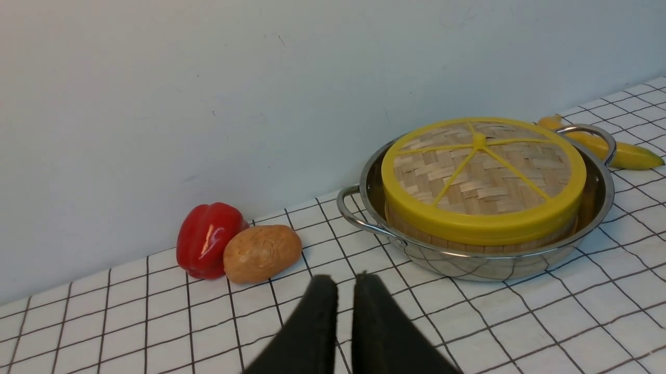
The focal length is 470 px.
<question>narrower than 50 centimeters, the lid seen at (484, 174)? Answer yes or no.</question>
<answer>Yes</answer>
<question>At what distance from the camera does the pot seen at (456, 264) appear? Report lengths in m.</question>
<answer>0.460</answer>
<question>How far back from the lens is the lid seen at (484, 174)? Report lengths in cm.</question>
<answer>49.1</answer>
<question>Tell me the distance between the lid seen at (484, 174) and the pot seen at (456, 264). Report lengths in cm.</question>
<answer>10.1</answer>
